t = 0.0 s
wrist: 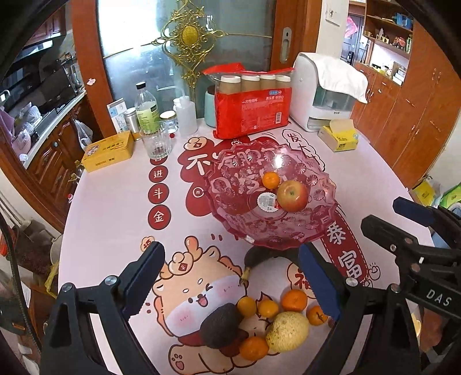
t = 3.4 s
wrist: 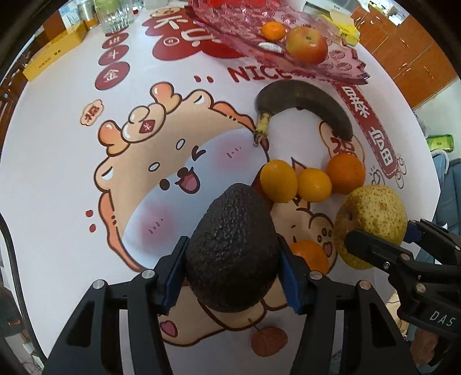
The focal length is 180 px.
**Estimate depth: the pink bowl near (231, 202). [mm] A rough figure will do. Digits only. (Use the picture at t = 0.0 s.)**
377

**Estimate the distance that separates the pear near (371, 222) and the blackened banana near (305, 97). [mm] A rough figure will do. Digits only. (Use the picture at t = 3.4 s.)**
150

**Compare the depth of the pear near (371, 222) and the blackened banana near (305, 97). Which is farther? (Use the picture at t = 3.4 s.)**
blackened banana

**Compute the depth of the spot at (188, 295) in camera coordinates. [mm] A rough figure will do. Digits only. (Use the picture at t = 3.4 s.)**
131

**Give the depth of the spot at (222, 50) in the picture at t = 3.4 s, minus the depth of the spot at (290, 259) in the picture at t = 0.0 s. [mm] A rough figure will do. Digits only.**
-117

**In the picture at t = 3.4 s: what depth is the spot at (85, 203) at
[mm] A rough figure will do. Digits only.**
130

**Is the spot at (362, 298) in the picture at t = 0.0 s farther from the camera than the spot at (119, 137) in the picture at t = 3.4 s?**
Nope

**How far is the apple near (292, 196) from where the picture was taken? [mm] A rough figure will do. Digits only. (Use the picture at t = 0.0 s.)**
343

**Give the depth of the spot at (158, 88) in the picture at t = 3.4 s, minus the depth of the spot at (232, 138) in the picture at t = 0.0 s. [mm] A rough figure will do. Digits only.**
-376

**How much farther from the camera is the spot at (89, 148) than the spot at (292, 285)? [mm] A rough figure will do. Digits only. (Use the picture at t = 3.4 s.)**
65

